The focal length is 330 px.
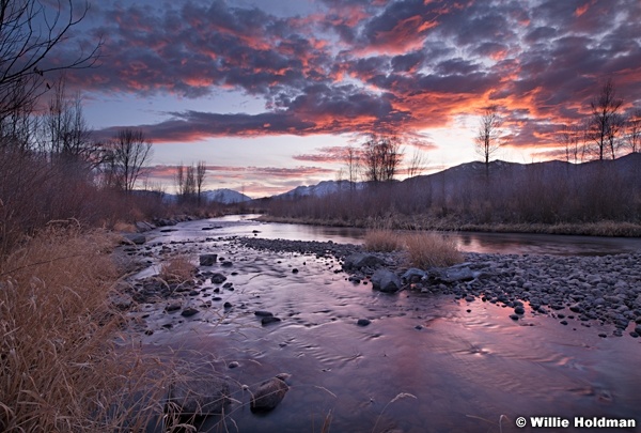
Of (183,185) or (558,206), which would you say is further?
(183,185)

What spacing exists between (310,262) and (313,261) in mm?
213

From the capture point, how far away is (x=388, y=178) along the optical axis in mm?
40219

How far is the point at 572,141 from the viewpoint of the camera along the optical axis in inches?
1245

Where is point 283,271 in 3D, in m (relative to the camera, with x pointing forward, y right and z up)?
(9.38, -1.04, -1.54)

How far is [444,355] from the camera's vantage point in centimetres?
408

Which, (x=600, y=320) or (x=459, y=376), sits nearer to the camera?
(x=459, y=376)

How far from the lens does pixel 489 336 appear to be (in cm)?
462

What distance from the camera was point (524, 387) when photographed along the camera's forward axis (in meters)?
3.36

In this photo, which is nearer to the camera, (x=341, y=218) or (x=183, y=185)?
(x=341, y=218)

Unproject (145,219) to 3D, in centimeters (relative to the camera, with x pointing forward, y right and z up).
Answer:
(3031, -1595, -29)

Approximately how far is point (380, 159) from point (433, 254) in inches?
1294

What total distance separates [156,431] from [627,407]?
409 cm

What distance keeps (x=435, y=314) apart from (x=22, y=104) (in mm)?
5852

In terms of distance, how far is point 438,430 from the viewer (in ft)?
9.02

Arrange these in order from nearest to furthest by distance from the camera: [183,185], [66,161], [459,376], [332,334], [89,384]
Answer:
[89,384]
[459,376]
[332,334]
[66,161]
[183,185]

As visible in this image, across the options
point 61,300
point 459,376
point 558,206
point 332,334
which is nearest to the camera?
point 61,300

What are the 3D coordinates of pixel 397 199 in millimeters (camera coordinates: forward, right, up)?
(28938, 6753, 1490)

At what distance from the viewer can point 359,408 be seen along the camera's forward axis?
3.05 meters

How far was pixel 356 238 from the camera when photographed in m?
18.1

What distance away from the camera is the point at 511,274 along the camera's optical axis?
7949 mm

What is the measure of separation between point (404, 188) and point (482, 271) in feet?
72.3

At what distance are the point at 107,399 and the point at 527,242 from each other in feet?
56.1
